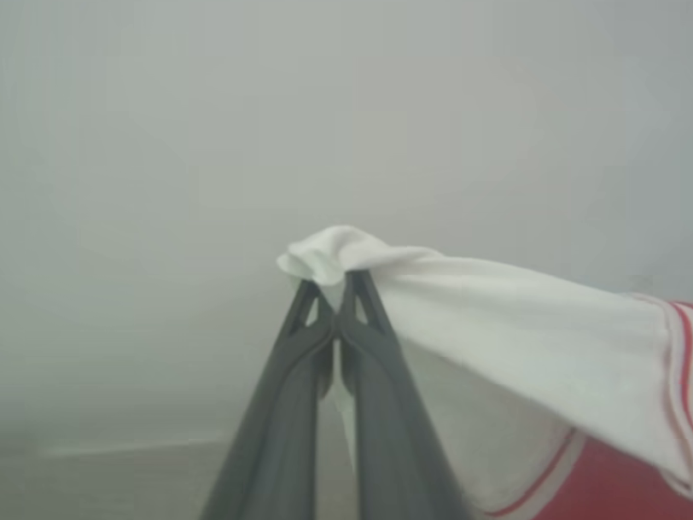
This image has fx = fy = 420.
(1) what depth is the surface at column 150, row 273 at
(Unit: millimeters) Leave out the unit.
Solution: 537
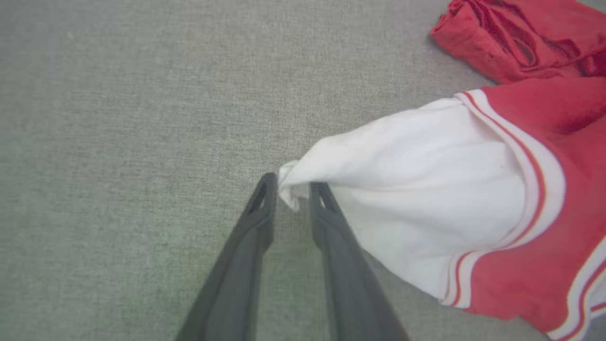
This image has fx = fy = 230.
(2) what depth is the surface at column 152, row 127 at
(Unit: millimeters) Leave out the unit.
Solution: 134
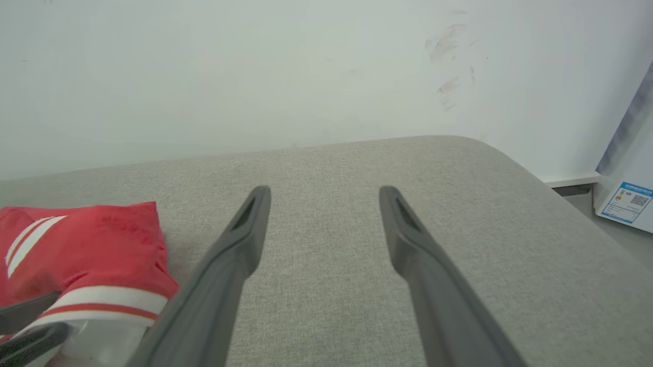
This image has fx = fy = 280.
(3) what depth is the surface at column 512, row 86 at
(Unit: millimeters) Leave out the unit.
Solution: 615
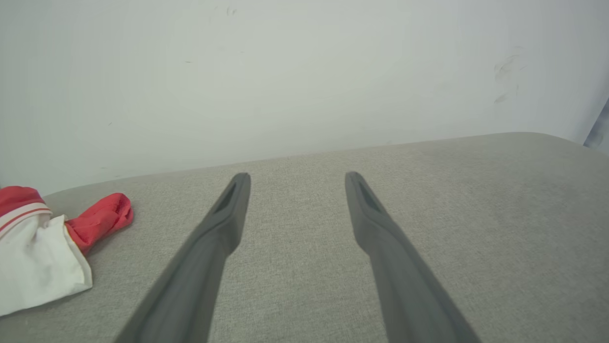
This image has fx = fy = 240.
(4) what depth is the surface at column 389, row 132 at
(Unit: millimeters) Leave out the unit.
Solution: 683
